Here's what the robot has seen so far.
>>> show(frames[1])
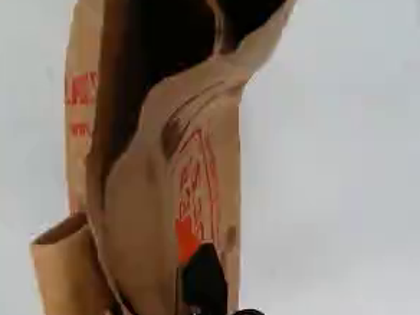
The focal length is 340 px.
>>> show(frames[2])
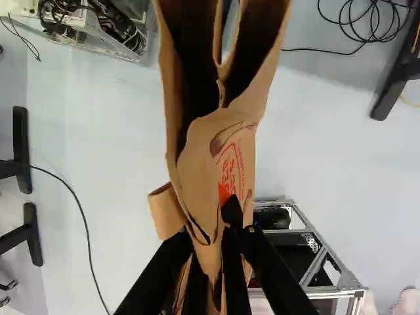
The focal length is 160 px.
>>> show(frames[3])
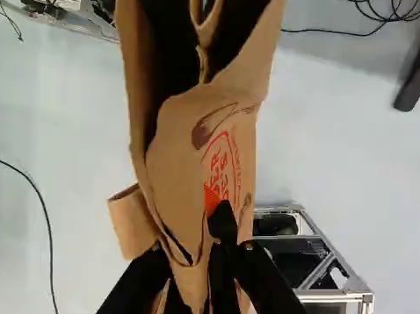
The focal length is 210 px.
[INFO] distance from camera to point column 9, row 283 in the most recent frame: 1283 millimetres.
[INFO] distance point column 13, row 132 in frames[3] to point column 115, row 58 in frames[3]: 718 millimetres.
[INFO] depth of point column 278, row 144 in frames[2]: 853 millimetres.
